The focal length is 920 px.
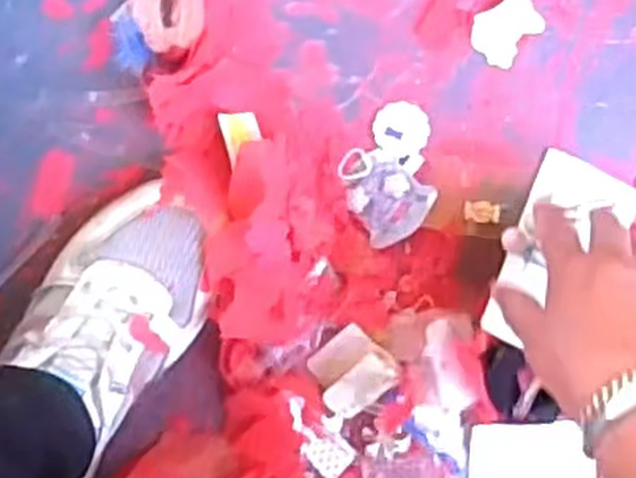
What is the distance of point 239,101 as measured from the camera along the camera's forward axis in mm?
573

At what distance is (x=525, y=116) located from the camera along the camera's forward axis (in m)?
0.581

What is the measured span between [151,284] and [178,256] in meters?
0.021

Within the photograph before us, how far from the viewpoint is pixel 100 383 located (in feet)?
1.692

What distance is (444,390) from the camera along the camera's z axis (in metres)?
0.572

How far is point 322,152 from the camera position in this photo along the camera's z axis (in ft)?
1.899

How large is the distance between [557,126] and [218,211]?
0.737 feet

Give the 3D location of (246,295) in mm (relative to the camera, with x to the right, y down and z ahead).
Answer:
(-40, 31, 536)

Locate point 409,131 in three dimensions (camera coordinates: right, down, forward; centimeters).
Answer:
(5.8, -6.9, 57.6)

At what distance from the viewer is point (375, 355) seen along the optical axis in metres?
0.568

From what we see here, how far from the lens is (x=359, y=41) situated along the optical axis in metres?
0.578

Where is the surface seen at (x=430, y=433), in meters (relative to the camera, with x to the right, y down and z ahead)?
(0.071, 0.118, 0.580)

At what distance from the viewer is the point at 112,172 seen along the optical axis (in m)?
0.589

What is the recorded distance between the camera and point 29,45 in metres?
0.576
